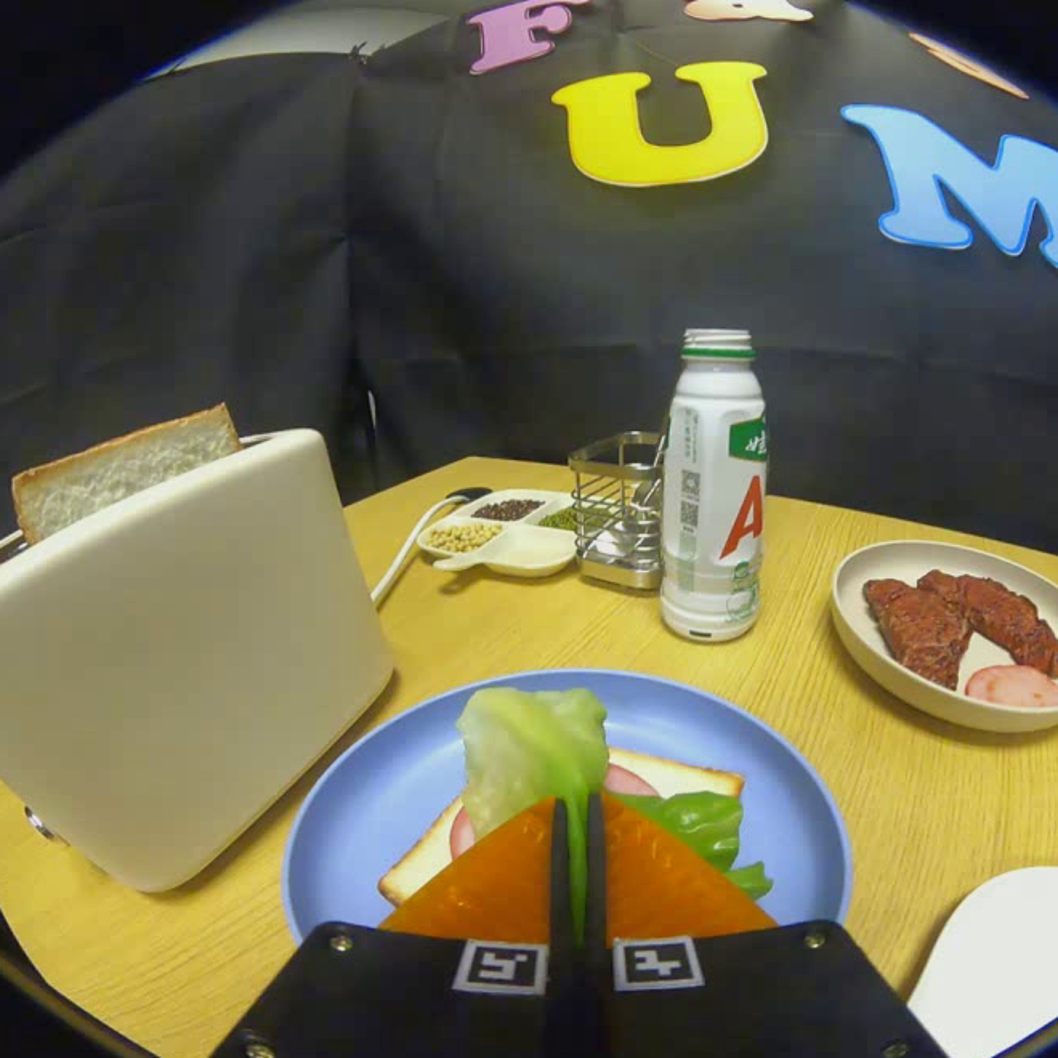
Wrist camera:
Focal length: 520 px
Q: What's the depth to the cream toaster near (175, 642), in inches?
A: 6.1 in
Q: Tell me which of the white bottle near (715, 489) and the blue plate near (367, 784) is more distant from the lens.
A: The white bottle
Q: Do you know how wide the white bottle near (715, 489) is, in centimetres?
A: 5.7 cm
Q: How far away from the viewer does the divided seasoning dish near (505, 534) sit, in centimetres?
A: 44.7 cm
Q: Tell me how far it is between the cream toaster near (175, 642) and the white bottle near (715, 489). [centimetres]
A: 26.6 cm
